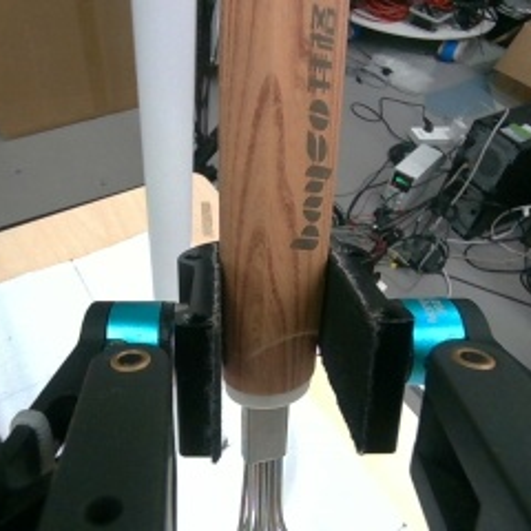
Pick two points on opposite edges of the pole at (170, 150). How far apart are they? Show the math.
Actual size ≈ 1.9 cm
Endpoints: (142, 150), (193, 150)
Size in the image = 193 − 142 = 51 px
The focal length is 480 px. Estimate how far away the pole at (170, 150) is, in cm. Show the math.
Distance = focal length × actual size / size in the image = 480 × 1.9 / 51 = 17.9 cm
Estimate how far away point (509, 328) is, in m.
1.304
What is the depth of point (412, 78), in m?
2.217
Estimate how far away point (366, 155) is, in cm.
181.1
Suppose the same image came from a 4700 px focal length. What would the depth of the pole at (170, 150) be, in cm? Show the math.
Distance = focal length × actual size / size in the image = 4700 × 1.9 / 51 = 175.1 cm
